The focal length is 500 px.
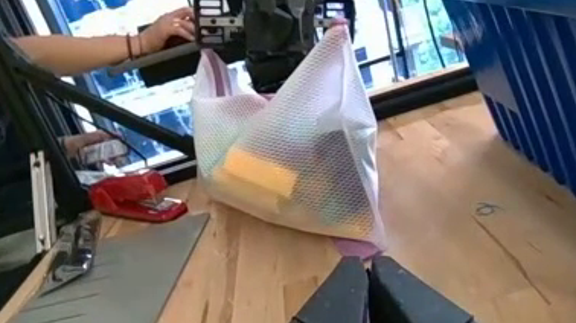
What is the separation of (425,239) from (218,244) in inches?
8.82

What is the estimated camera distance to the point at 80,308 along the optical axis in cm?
46.4

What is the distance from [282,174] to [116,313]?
191mm

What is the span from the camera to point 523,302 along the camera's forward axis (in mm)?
300

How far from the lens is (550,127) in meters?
0.357

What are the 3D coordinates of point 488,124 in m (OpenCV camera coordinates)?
(0.248, -0.046, 0.594)

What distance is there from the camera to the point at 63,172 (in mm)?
751

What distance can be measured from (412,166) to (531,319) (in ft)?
0.907

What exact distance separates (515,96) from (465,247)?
0.138m

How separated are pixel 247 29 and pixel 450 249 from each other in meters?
0.325

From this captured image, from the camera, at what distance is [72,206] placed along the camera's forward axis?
0.764 m

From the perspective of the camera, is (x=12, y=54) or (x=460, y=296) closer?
(x=460, y=296)

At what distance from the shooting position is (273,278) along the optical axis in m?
0.428

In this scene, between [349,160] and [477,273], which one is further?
[349,160]

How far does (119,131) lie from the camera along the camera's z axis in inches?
33.49

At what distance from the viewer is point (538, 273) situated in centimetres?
32.1

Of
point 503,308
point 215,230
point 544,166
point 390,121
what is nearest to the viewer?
point 503,308

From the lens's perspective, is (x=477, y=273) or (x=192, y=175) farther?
(x=192, y=175)

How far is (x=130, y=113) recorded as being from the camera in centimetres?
75.6

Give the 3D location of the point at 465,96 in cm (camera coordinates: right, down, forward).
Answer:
(26.6, -9.6, 72.4)

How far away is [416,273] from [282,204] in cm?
15.3

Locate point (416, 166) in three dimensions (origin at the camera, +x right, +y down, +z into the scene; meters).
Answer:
(0.145, 0.006, 0.543)

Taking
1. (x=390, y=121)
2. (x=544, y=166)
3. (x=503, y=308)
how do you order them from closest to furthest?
(x=503, y=308) → (x=544, y=166) → (x=390, y=121)
